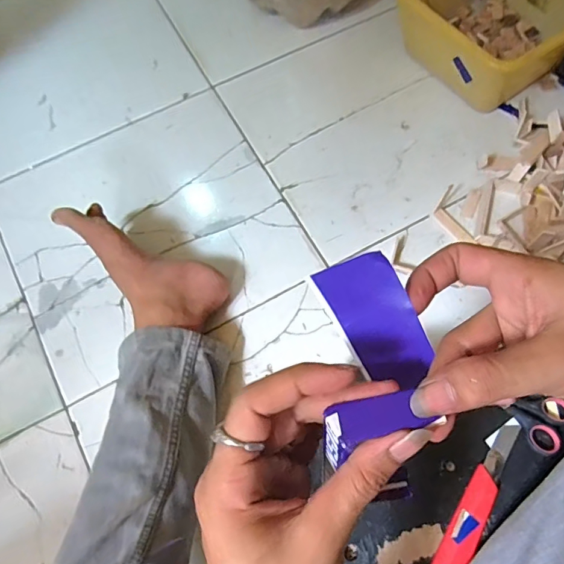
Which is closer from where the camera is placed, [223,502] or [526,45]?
[223,502]

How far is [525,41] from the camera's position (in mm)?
789

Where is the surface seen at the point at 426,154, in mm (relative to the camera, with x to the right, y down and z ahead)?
(232, -195, 735)

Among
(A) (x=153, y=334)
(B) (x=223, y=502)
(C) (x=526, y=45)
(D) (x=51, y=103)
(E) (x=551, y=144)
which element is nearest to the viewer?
(B) (x=223, y=502)

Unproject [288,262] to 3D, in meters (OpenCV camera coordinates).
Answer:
(0.015, -0.024, 0.682)

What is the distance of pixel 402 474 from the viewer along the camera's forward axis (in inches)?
10.86

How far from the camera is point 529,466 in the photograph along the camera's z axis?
1.298ft

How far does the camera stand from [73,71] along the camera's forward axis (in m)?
0.892

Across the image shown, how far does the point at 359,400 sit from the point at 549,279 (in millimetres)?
103

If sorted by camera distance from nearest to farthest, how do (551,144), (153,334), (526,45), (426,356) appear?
1. (426,356)
2. (153,334)
3. (551,144)
4. (526,45)

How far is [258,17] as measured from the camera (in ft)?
2.908

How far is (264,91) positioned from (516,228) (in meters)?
0.465

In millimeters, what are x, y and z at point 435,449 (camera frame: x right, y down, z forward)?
(150, 163, 416)

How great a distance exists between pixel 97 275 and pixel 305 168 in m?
0.346

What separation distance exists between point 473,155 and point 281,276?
1.171ft

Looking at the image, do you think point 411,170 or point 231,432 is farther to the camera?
point 411,170

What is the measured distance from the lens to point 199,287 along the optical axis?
2.059 feet

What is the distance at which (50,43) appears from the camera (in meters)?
0.936

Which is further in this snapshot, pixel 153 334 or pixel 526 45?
pixel 526 45

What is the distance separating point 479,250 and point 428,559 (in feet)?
1.004

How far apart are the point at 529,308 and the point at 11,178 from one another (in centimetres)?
82.8

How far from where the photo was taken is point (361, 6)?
868 millimetres

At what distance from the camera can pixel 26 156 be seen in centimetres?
83.3
